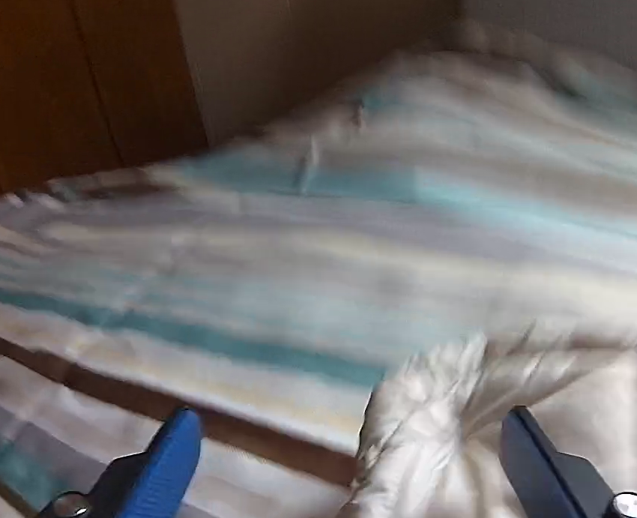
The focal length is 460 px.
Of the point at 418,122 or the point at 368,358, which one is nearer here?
the point at 368,358

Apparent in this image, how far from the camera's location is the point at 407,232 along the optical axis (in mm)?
309

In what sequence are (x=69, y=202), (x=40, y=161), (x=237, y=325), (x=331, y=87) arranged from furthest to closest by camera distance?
(x=331, y=87), (x=40, y=161), (x=69, y=202), (x=237, y=325)

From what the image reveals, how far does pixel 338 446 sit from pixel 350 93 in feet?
1.85

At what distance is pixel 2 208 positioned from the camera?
496 mm

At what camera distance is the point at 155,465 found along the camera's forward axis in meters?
0.09

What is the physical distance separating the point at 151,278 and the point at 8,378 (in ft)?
0.42

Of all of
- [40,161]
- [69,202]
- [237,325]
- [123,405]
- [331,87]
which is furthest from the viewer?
[331,87]

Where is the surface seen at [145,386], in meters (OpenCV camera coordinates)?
(-0.095, 0.067, 0.233)

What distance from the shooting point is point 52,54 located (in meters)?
0.99

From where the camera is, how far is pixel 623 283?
0.24 metres

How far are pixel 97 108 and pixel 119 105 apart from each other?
87 millimetres

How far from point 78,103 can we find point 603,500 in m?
1.36

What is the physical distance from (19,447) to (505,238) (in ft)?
1.09

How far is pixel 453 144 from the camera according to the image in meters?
0.45

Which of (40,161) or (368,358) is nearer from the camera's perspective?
(368,358)

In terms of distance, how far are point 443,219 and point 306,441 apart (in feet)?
0.64

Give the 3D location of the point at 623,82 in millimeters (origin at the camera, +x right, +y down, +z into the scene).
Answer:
(481, -297, 588)

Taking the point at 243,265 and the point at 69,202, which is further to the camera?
the point at 69,202

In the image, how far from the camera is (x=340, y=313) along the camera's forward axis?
0.833 ft

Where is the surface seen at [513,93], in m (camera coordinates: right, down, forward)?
(0.262, -0.231, 0.565)

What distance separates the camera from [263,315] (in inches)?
10.34

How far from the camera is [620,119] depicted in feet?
1.82
